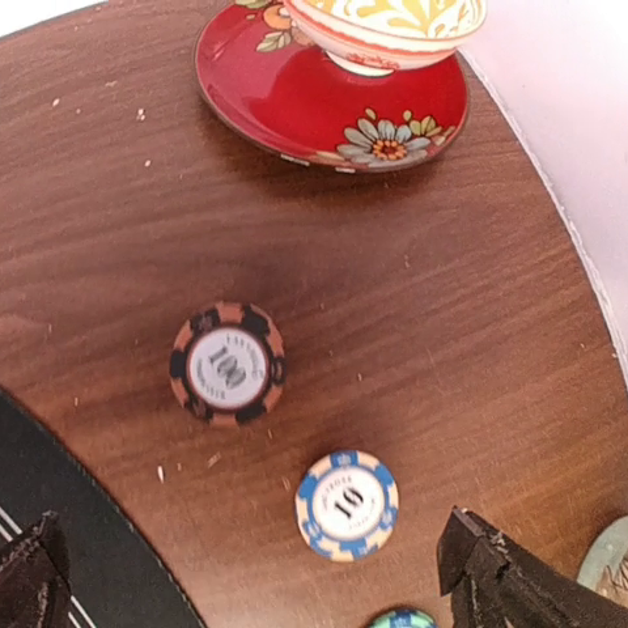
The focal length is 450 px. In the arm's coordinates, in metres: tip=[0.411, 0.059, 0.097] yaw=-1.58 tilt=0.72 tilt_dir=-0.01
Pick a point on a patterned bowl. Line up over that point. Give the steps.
Patterned bowl: at (373, 38)
Going straight down, the gripper lands at: (257, 503)
Error right in the picture ≈ 0.055 m
Error up in the picture ≈ 0.191 m
Picture right, in the arm's axes = (cos(yaw), sin(yaw)) = (cos(-1.58), sin(-1.58)) = (-0.009, -1.000)
Picture up, in the arm's axes = (-sin(yaw), cos(yaw)) = (1.000, -0.009)
Move = error right × picture right + error up × picture up = 0.055 × (-0.009, -1.000) + 0.191 × (1.000, -0.009) = (0.191, -0.057) m
Target = tip + move = (0.411, 0.059) + (0.191, -0.057) = (0.602, 0.002) m
Distance to move = √(0.191² + (-0.057)²) = 0.199 m
Lined up before the move (within 0.02 m)? 0.199 ≥ 0.02, so no
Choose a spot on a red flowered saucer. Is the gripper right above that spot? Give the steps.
Red flowered saucer: at (268, 81)
Going straight down, the gripper lands at: (257, 503)
Error right in the picture ≈ 0.010 m
Error up in the picture ≈ 0.214 m
Picture right, in the arm's axes = (cos(yaw), sin(yaw)) = (cos(-1.58), sin(-1.58)) = (-0.009, -1.000)
Picture up, in the arm's axes = (-sin(yaw), cos(yaw)) = (1.000, -0.009)
Move = error right × picture right + error up × picture up = 0.010 × (-0.009, -1.000) + 0.214 × (1.000, -0.009) = (0.214, -0.012) m
Target = tip + move = (0.411, 0.059) + (0.214, -0.012) = (0.625, 0.047) m
Distance to move = √(0.214² + (-0.012)²) = 0.214 m
Lined up (within 0.02 m)? 0.214 ≥ 0.02, so no
